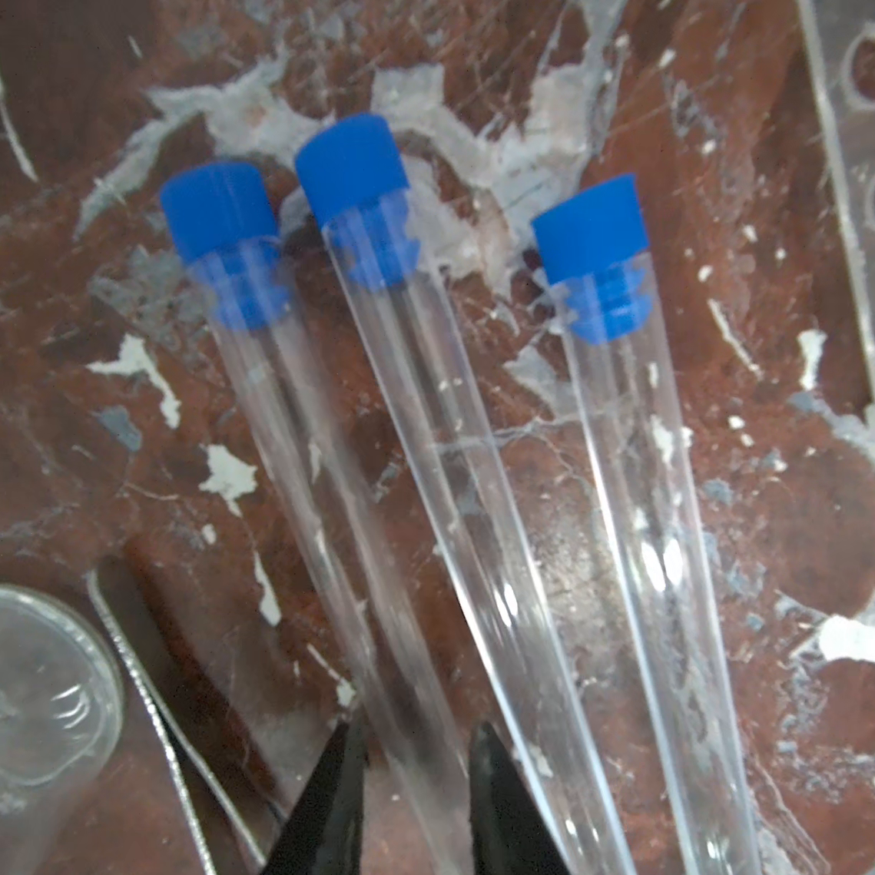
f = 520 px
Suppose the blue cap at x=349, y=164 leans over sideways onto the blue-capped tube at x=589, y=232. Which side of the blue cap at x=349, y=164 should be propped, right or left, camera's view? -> Right
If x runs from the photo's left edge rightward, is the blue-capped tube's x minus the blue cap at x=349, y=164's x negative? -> No
